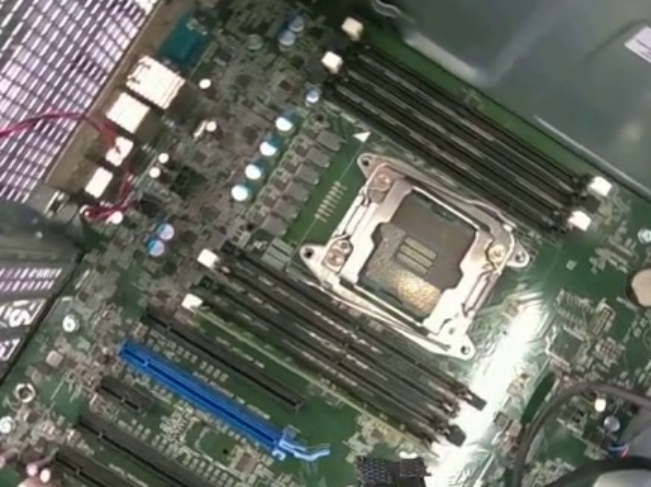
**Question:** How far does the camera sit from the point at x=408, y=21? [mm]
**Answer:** 300 mm.

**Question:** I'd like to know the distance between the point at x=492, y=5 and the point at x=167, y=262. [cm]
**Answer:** 19.5 cm.

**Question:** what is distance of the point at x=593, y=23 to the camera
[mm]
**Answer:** 210 mm.

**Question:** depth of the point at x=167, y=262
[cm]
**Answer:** 30.7 cm.

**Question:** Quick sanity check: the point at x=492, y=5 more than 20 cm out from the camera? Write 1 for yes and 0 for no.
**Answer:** 1

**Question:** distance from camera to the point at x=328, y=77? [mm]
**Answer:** 297 mm.

